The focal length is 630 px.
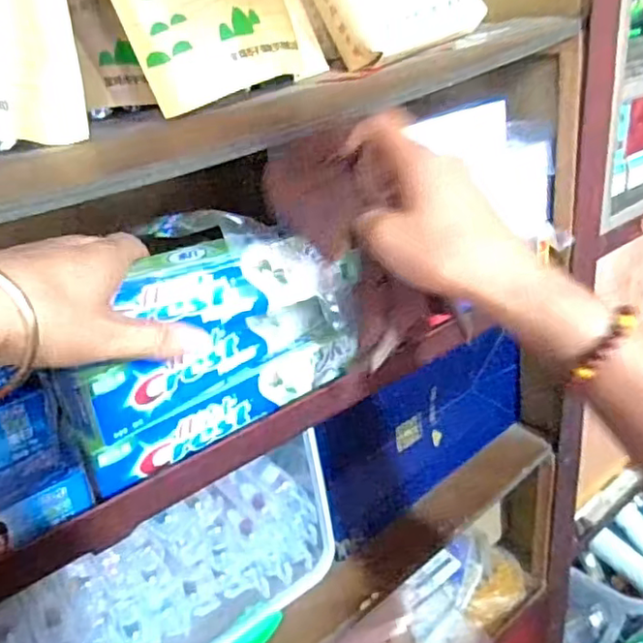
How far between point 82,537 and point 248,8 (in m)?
0.338

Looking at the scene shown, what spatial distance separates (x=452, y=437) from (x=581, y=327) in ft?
1.236

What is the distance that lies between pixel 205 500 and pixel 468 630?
0.400m

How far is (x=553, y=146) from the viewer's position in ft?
1.775

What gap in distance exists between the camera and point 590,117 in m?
0.522

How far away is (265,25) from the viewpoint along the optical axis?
16.49 inches

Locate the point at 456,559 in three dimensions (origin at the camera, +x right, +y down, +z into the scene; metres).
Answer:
(0.152, 0.268, 0.712)

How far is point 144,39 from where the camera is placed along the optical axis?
1.268 ft

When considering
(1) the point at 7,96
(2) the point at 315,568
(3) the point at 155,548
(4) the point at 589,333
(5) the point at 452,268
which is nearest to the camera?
(4) the point at 589,333

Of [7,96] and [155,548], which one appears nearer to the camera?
[7,96]

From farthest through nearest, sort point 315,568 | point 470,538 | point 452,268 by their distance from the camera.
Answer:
point 470,538, point 315,568, point 452,268

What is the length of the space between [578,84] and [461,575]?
525 millimetres

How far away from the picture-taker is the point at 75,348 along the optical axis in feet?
0.875

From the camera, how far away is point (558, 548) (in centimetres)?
73.3

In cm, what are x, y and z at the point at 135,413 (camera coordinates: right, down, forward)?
(-10.0, 4.9, 33.7)

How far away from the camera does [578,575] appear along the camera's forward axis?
43.33 inches

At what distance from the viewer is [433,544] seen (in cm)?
58.4

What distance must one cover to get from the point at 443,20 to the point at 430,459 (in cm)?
38.9

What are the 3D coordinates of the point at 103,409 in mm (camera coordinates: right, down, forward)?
(-112, 45, 323)

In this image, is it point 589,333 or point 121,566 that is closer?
point 589,333

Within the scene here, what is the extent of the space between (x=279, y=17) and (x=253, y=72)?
5.2cm

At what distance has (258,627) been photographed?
49.5 centimetres
